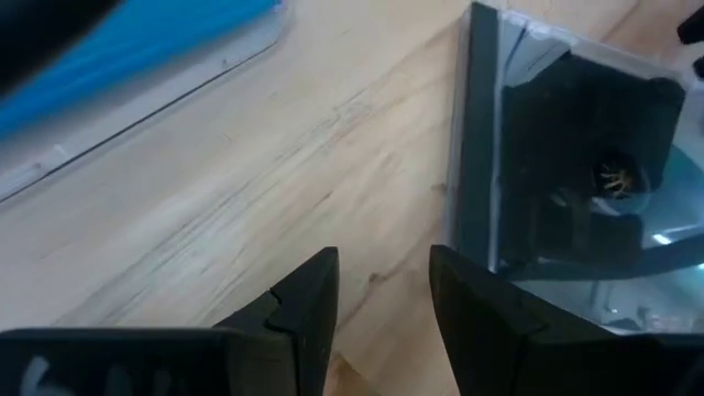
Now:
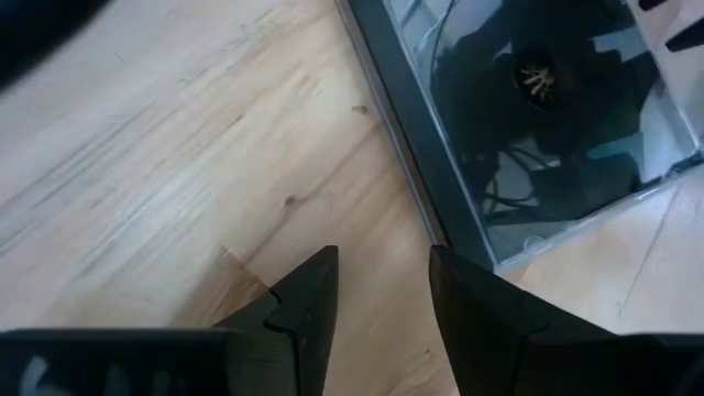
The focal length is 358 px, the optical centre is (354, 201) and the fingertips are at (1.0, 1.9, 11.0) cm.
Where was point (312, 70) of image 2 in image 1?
[396, 149]
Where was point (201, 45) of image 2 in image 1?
[297, 126]
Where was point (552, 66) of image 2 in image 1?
[633, 171]
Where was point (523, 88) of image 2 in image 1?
[598, 180]
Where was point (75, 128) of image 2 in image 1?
[186, 201]
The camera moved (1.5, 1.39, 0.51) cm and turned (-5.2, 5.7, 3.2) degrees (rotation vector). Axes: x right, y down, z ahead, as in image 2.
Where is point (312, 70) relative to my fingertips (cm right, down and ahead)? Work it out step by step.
Match in image 1: (396, 149)
Lens distortion: small
Without the rotation = (396, 149) rotated by (5.2, -5.7, -3.2) degrees = (357, 114)
Disparity in x = 357 − 312 = 45 px
Pixels from centre = 357 − 354 = 3 px
Depth = (focal length × move right − pixels from centre × move ahead) ÷ disparity = (358 × 1.5 − 3 × 0.51) ÷ 45 = (537 − 1.53) ÷ 45 = 535.47 ÷ 45 = 11.9 cm
Right of the camera = (x − centre x) × depth ÷ focal length = (312 − 354) × 11.9 ÷ 358 = -1.4 cm
Down from the camera = (y − centre y) × depth ÷ focal length = (70 − 201) × 11.9 ÷ 358 = -4.4 cm
From the fingertips = (right, down, depth) − fingertips = (-1.4, -4.4, 11.9) − (1.0, 1.9, 11.0) = (-2.4, -6.3, 0.9) cm
If I closed now, would that point be between the fingertips? no
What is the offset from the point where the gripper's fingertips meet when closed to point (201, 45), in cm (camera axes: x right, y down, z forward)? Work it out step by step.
Match in image 1: (297, 126)
Lens distortion: small
Without the rotation = (297, 126) rotated by (5.2, -5.7, -3.2) degrees = (253, 94)
Disparity in x = 253 − 201 = 52 px
Pixels from centre = 253 − 354 = -101 px
Depth = (focal length × move right − pixels from centre × move ahead) ÷ disparity = (358 × 1.5 − (-101) × 0.51) ÷ 52 = (537 − (-51.51)) ÷ 52 = 588.51 ÷ 52 = 11.3 cm
Right of the camera = (x − centre x) × depth ÷ focal length = (201 − 354) × 11.3 ÷ 358 = -4.8 cm
Down from the camera = (y − centre y) × depth ÷ focal length = (45 − 201) × 11.3 ÷ 358 = -4.9 cm
From the fingertips = (right, down, depth) − fingertips = (-4.8, -4.9, 11.3) − (1.0, 1.9, 11.0) = (-5.8, -6.8, 0.3) cm
If I closed now, would that point be between the fingertips? no
